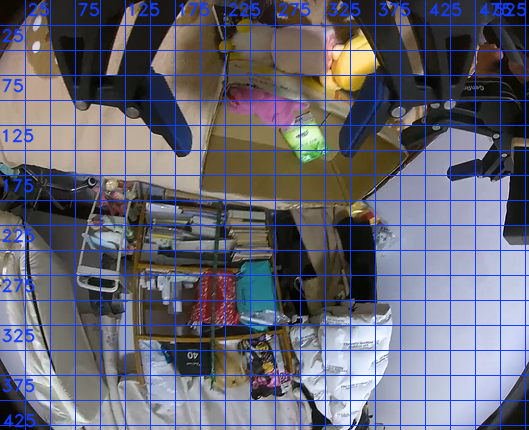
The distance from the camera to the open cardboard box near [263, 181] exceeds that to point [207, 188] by 42 mm.
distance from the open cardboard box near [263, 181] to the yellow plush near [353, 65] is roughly 192 mm
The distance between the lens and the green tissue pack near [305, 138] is 284 mm.
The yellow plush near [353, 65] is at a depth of 163 mm.
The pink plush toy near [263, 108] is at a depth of 219 mm.
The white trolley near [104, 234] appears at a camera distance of 640 mm.
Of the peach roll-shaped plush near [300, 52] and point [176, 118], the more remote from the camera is the peach roll-shaped plush near [300, 52].
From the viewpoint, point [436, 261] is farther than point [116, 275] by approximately 176 mm.
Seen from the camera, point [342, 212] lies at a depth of 1073 mm.
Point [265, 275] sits 929 mm from the camera.
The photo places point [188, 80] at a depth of 212 mm.
